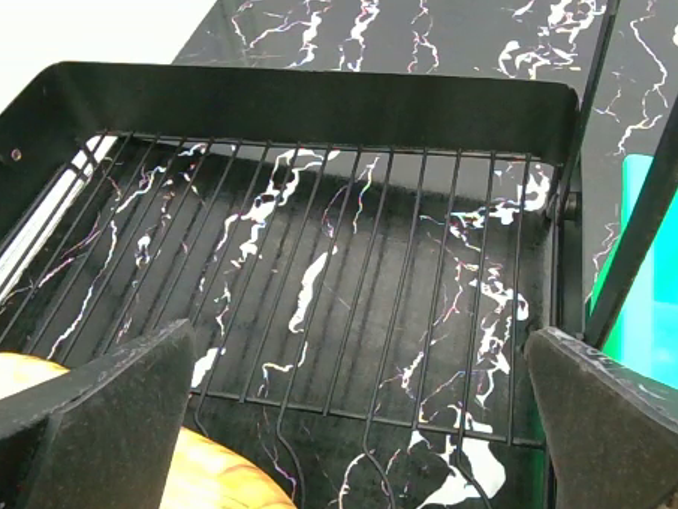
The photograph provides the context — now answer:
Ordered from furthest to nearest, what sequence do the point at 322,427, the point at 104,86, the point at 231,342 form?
the point at 104,86 > the point at 231,342 > the point at 322,427

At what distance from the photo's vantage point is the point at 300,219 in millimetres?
310

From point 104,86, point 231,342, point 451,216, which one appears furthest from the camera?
point 104,86

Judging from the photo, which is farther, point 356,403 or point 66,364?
point 66,364

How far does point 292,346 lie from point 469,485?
0.097m

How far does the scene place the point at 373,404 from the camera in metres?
0.244

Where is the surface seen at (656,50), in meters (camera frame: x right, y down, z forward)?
(0.210, -0.135, 0.374)

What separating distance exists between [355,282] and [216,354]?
0.240 ft

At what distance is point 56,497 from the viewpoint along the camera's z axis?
0.087 metres

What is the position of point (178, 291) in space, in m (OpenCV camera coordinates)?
(-0.078, 0.018, 0.290)

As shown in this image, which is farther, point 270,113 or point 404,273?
point 270,113

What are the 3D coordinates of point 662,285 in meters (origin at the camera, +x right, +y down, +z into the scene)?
(0.143, 0.014, 0.249)

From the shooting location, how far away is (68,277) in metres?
0.301

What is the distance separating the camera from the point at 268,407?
250 mm

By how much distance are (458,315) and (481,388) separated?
37 mm

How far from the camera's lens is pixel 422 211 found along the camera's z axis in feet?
1.006

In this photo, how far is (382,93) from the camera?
28.6 centimetres

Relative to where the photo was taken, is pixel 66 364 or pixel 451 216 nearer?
pixel 66 364

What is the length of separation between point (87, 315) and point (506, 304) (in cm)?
20.0

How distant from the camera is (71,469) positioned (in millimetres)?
91

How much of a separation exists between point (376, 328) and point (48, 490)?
0.632 ft

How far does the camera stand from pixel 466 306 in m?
0.271

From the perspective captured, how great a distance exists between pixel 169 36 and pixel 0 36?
0.416ft
